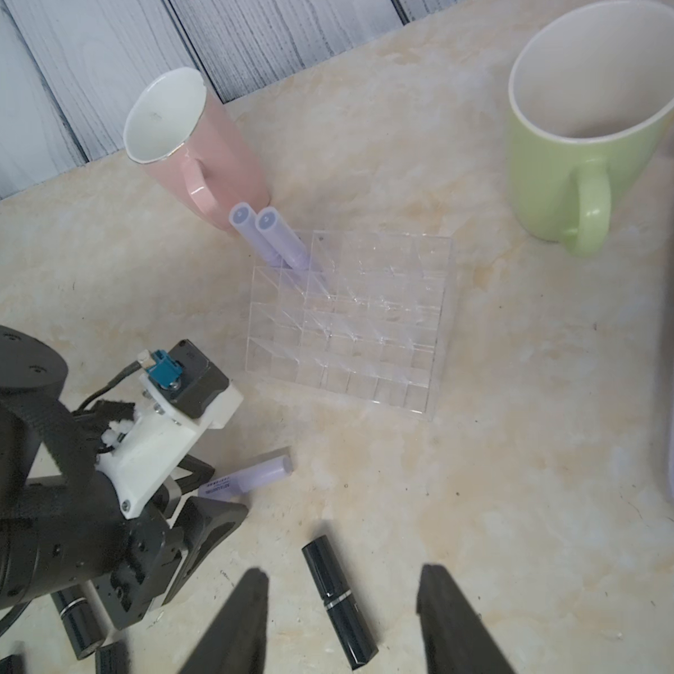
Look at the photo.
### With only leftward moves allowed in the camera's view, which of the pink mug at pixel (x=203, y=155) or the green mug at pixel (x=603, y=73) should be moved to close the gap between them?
the green mug

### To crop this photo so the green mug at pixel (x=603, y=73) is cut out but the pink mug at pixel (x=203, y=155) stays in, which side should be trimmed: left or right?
right

